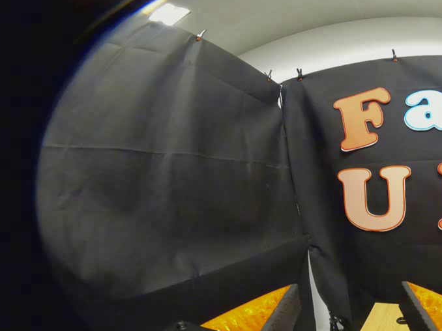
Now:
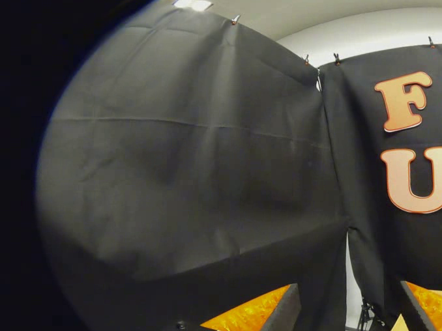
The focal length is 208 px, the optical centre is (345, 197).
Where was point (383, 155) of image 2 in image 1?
[340, 175]
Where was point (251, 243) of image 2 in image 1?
[210, 265]
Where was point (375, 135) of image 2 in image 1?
[333, 155]
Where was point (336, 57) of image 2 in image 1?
[299, 72]
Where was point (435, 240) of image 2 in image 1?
[394, 256]
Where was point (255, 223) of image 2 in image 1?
[213, 246]
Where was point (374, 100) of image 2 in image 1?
[333, 118]
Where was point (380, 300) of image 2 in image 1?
[347, 314]
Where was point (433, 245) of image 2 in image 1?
[392, 261]
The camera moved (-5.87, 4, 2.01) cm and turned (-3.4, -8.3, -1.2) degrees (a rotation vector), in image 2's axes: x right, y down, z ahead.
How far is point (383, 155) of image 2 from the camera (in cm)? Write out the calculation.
In image 1: (340, 175)
Lens distortion: too large to triangulate
Estimated depth ~ 94.0 cm
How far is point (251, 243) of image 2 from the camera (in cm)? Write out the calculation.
In image 1: (210, 265)
Lens distortion: too large to triangulate
Estimated depth ~ 50.5 cm
